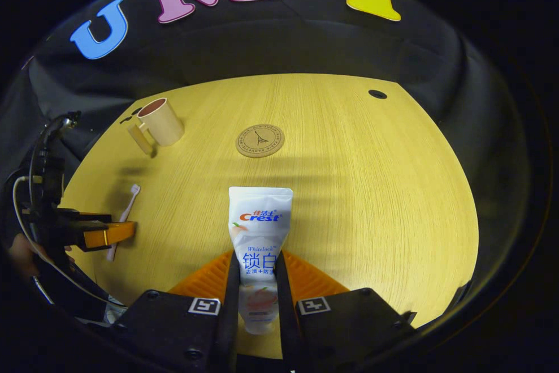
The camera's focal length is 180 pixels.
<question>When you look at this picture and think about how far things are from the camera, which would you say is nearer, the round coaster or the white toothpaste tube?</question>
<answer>the white toothpaste tube</answer>
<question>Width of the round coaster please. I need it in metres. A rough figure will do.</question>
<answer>approximately 0.09 m</answer>
